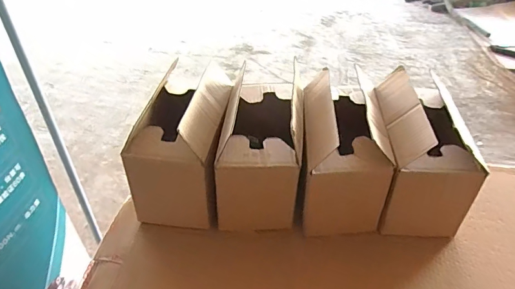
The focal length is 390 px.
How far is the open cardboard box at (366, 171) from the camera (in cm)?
69.9
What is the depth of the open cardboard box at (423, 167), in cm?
70.3
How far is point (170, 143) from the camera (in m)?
0.64
